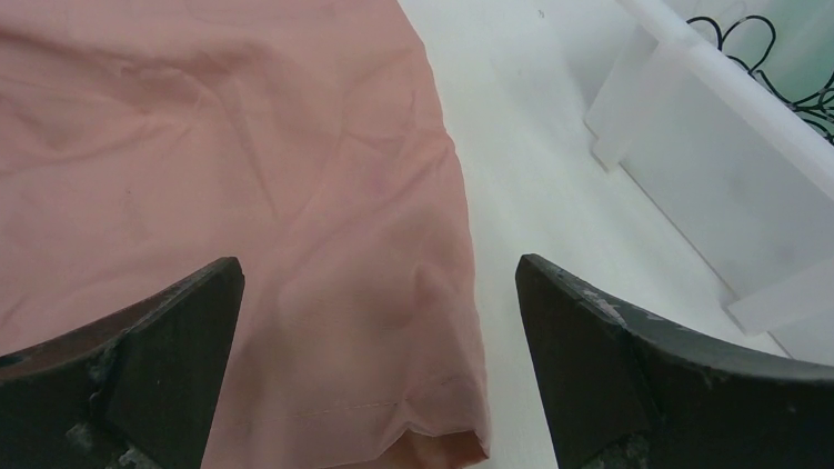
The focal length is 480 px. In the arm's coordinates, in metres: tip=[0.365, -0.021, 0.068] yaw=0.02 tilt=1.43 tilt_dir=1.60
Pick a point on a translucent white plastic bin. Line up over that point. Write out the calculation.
Translucent white plastic bin: at (743, 176)
Spot straight below the gripper: (385, 306)
Offset right in the picture ~ 0.133 m
Offset up in the picture ~ 0.036 m
Picture right, in the arm's axes = (cos(yaw), sin(yaw)) = (cos(0.02), sin(0.02)) = (1.000, 0.020)
Picture up, in the arm's axes = (-sin(yaw), cos(yaw)) = (-0.020, 1.000)
Move = offset right * picture right + offset up * picture up = 0.133 * (1.000, 0.020) + 0.036 * (-0.020, 1.000) = (0.132, 0.039) m
Goal = tip + move = (0.365, -0.021) + (0.132, 0.039) = (0.497, 0.018) m
Distance to move = sqrt(0.132**2 + 0.039**2) = 0.138 m
Lined up before moving (within 0.02 m)? 0.138 >= 0.02, so no
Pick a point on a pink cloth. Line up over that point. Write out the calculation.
Pink cloth: at (173, 109)
Spot straight below the gripper: (385, 306)
Offset right in the picture ~ -0.101 m
Offset up in the picture ~ 0.098 m
Picture right, in the arm's axes = (cos(yaw), sin(yaw)) = (cos(0.02), sin(0.02)) = (1.000, 0.020)
Picture up, in the arm's axes = (-sin(yaw), cos(yaw)) = (-0.020, 1.000)
Move = offset right * picture right + offset up * picture up = -0.101 * (1.000, 0.020) + 0.098 * (-0.020, 1.000) = (-0.103, 0.096) m
Goal = tip + move = (0.365, -0.021) + (-0.103, 0.096) = (0.262, 0.075) m
Distance to move = sqrt((-0.103)**2 + 0.096**2) = 0.141 m
Lined up before moving (within 0.02 m)? 0.141 >= 0.02, so no
